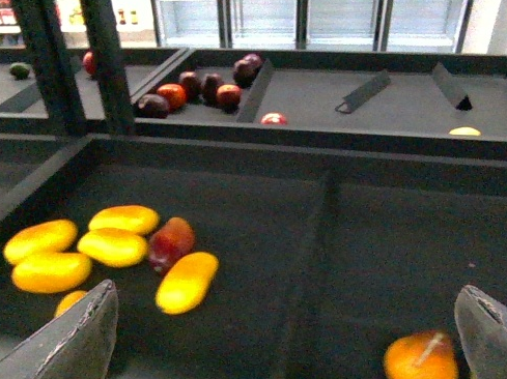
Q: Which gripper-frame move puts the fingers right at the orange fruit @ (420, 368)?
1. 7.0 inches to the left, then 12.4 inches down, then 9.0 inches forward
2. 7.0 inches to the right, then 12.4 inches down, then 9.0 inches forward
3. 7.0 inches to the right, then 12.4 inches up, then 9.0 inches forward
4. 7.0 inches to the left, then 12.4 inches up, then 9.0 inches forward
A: 2.
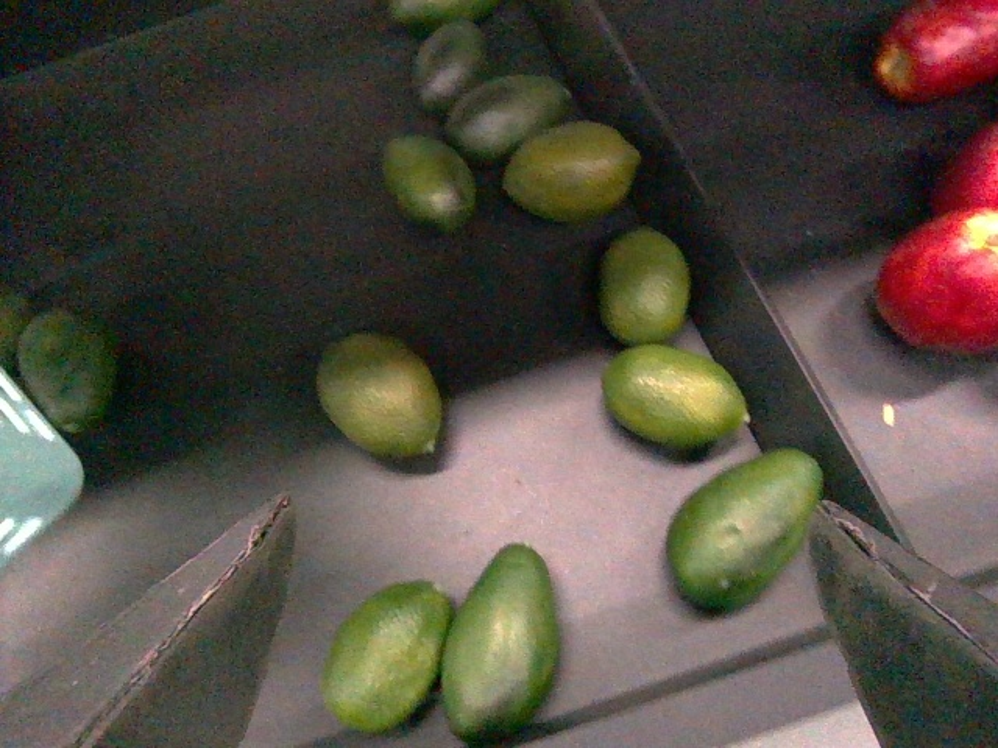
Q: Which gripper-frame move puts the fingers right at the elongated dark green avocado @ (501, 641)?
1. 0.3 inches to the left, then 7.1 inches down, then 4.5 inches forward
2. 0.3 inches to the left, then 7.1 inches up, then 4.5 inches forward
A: 1.
